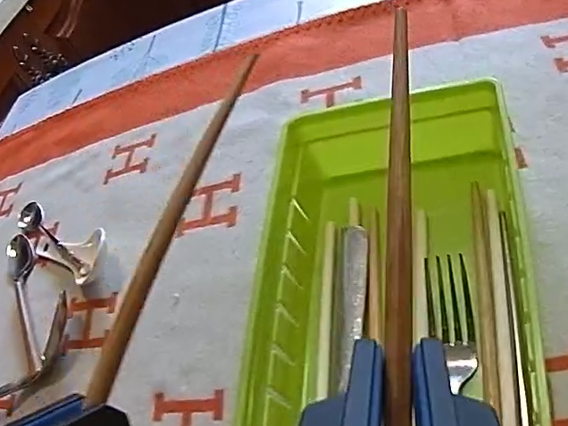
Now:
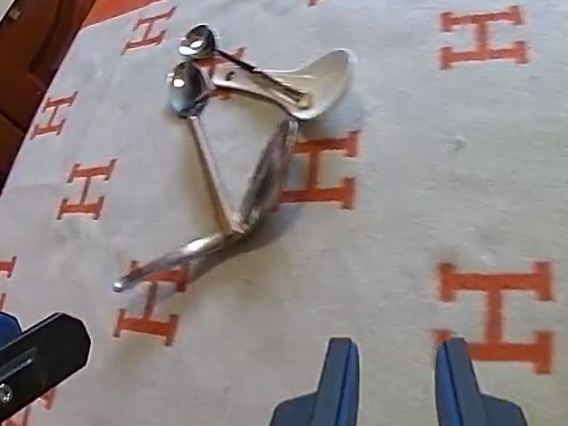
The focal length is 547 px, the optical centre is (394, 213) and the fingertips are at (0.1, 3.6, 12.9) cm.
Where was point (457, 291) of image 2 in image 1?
[164, 414]
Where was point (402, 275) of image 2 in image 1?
[133, 403]
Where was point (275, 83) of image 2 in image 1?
[69, 254]
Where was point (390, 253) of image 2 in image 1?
[127, 386]
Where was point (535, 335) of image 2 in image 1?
out of view
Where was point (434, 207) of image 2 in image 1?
[157, 350]
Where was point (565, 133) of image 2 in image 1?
[247, 284]
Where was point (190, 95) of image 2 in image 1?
[20, 263]
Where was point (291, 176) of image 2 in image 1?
[72, 329]
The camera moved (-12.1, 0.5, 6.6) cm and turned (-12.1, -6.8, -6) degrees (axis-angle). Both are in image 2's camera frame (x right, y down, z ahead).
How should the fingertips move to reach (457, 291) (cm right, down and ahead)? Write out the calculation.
Same point in image 1: (164, 414)
Lens distortion: too large to triangulate
Depth by eye ≈ 21.5 cm
Right of the camera = (x - centre x) × depth / focal length = (457 - 394) × 21.5 / 547 = 2.5 cm
Down from the camera = (y - centre y) × depth / focal length = (291 - 213) × 21.5 / 547 = 3.1 cm
From the fingertips = (right, down, depth) - fingertips = (2.5, 3.1, 21.5) - (0.1, 3.6, 12.9) = (2.4, -0.5, 8.6) cm
Between the fingers? no
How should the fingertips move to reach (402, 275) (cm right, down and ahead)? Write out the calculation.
Same point in image 1: (133, 403)
Lens distortion: too large to triangulate
Depth by eye ≈ 22.6 cm
Right of the camera = (x - centre x) × depth / focal length = (402 - 394) × 22.6 / 547 = 0.3 cm
Down from the camera = (y - centre y) × depth / focal length = (275 - 213) × 22.6 / 547 = 2.6 cm
From the fingertips = (right, down, depth) - fingertips = (0.3, 2.6, 22.6) - (0.1, 3.6, 12.9) = (0.2, -1.0, 9.7) cm
Between the fingers? no
